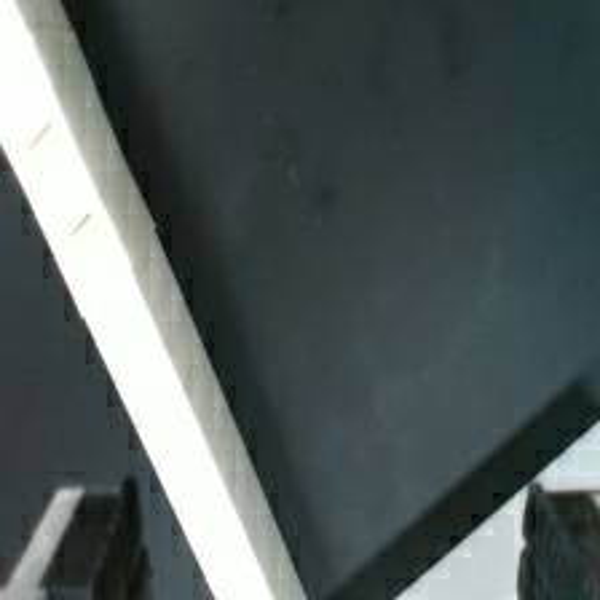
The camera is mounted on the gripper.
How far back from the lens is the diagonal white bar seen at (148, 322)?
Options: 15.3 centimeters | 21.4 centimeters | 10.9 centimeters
15.3 centimeters
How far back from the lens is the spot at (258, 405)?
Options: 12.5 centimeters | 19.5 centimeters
19.5 centimeters
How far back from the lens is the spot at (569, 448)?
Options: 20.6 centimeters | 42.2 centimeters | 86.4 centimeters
20.6 centimeters
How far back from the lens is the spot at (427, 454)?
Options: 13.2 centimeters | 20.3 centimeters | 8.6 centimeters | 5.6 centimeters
20.3 centimeters
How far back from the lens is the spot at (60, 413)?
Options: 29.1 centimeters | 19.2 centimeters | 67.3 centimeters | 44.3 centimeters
19.2 centimeters
